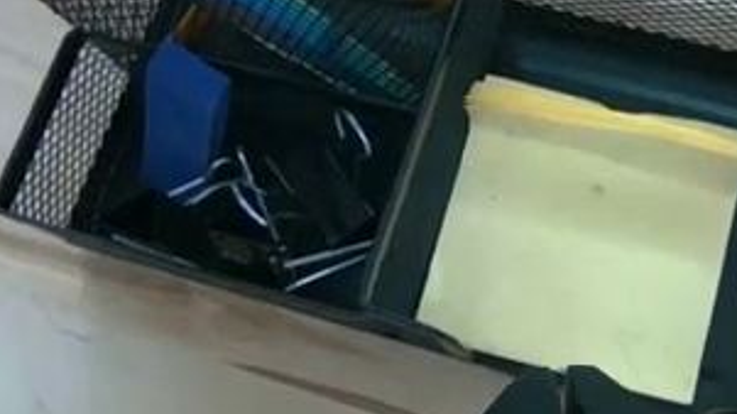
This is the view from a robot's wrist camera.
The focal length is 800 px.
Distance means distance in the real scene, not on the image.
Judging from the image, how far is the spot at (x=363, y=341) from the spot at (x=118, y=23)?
About 4.0 inches, straight-line.

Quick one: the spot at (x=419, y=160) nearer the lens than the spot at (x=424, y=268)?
yes

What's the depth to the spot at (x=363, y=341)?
I'd estimate 8.8 inches.

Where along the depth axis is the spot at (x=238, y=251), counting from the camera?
The camera is 8.4 inches from the spot at (x=238, y=251).

